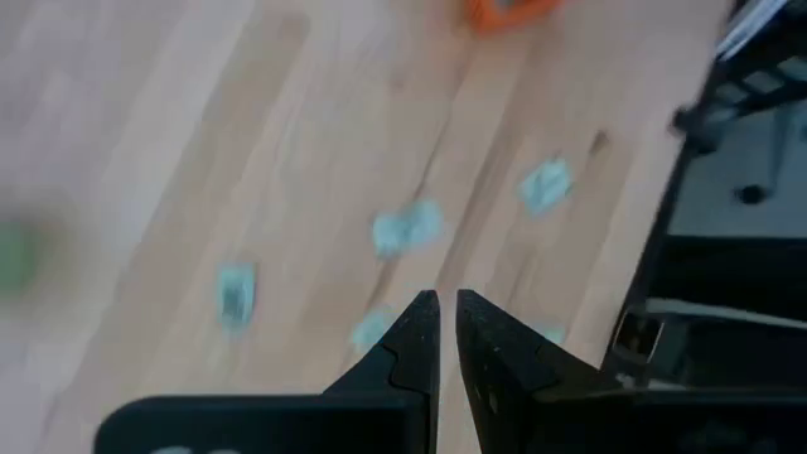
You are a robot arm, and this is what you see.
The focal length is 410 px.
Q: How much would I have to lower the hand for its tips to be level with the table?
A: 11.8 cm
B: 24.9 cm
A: B
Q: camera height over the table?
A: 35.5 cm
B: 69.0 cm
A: A
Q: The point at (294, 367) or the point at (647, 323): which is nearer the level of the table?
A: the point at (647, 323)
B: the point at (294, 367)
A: B
